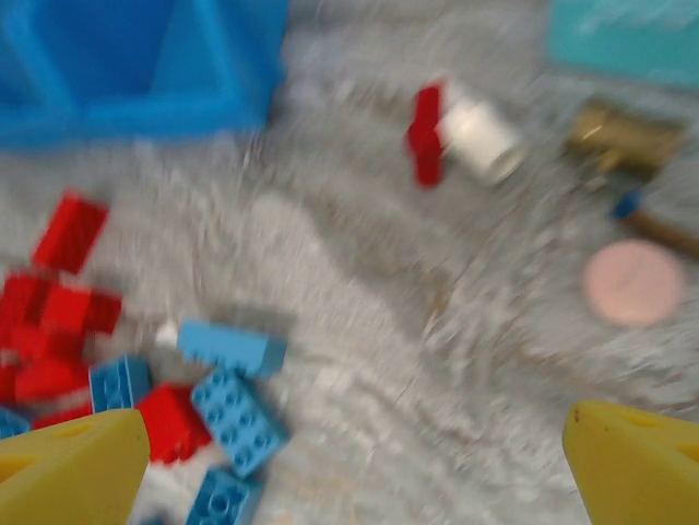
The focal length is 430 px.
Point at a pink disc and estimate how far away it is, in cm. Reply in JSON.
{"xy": [631, 282], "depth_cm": 23.3}
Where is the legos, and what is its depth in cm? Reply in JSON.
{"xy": [238, 421], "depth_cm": 26.1}
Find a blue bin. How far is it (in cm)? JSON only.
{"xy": [131, 66], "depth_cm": 37.2}
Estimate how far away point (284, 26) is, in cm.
38.1
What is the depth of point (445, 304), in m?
0.274
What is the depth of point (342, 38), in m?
0.364
